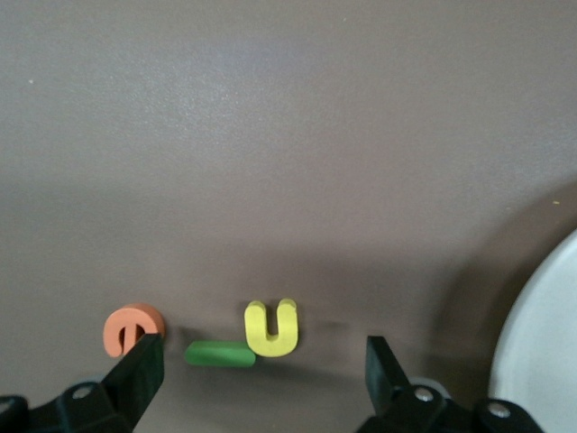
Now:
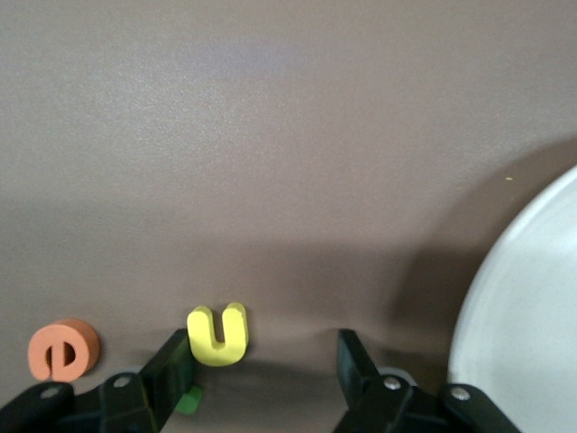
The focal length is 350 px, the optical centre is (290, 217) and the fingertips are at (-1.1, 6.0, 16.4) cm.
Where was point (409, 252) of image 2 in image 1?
[457, 264]
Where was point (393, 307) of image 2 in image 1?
[438, 315]
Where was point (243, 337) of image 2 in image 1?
[295, 331]
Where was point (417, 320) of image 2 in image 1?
[461, 329]
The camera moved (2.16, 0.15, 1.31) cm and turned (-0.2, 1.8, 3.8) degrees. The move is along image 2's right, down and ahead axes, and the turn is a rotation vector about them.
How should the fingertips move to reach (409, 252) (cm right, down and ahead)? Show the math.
In image 1: (457, 264)
Lens distortion: small
Corrected for the turn = (457, 264) rotated by (0.2, -1.8, -3.8) degrees = (446, 251)
Parallax in x = 446 - 409 = 37 px
Pixels from centre = 446 - 290 = 156 px
Depth = (focal length * move right - pixels from centre * move ahead) / parallax = (350 * 2.16 - 156 * 1.31) / 37 = (756 - 204.36) / 37 = 551.64 / 37 = 14.9 cm
Right of the camera = (x - centre x) * depth / focal length = (409 - 290) * 14.9 / 350 = 5.1 cm
Down from the camera = (y - centre y) * depth / focal length = (252 - 217) * 14.9 / 350 = 1.5 cm
From the fingertips = (right, down, depth) - fingertips = (5.1, 1.5, 14.9) - (-1.1, 6.0, 16.4) = (6.2, -4.5, -1.5) cm
Would closing now pinch that exact spot? no
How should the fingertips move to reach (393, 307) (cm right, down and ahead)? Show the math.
In image 1: (438, 315)
Lens distortion: small
Corrected for the turn = (438, 315) rotated by (0.2, -1.8, -3.8) degrees = (431, 303)
Parallax in x = 431 - 393 = 38 px
Pixels from centre = 431 - 290 = 141 px
Depth = (focal length * move right - pixels from centre * move ahead) / parallax = (350 * 2.16 - 141 * 1.31) / 38 = (756 - 184.71) / 38 = 571.29 / 38 = 15.0 cm
Right of the camera = (x - centre x) * depth / focal length = (393 - 290) * 15.0 / 350 = 4.4 cm
Down from the camera = (y - centre y) * depth / focal length = (307 - 217) * 15.0 / 350 = 3.9 cm
From the fingertips = (right, down, depth) - fingertips = (4.4, 3.9, 15.0) - (-1.1, 6.0, 16.4) = (5.5, -2.1, -1.4) cm
Would closing now pinch that exact spot? no
